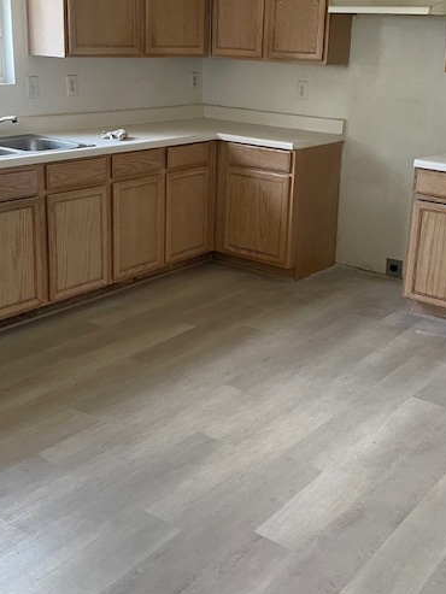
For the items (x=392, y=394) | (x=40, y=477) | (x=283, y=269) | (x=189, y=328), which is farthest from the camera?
(x=283, y=269)

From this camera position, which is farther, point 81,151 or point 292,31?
point 292,31

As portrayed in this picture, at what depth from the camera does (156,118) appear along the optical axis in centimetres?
506

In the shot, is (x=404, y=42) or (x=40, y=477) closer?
(x=40, y=477)

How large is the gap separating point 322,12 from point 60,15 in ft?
5.01

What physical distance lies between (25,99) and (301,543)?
294 cm

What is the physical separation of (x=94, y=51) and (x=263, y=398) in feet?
7.19

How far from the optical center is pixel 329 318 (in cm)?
417

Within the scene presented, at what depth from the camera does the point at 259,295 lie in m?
4.50

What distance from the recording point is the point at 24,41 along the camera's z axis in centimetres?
412

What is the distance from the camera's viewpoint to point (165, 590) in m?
2.18

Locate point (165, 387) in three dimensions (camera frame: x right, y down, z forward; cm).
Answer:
(-25, 39, 335)

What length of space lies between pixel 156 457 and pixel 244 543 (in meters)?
0.57

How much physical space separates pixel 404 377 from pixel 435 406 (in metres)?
0.28

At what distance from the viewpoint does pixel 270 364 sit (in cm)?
360

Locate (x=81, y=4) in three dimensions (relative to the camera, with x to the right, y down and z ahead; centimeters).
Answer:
(-77, -158, 401)

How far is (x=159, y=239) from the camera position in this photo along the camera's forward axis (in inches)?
178

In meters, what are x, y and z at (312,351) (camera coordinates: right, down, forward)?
(0.44, 0.26, 3.75)

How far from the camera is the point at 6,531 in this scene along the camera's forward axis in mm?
2414

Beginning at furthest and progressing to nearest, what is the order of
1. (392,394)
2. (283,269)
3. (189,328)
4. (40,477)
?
(283,269)
(189,328)
(392,394)
(40,477)

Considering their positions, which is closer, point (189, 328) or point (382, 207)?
point (189, 328)

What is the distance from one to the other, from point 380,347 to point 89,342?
145 centimetres

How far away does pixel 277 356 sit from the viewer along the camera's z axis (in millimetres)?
3691
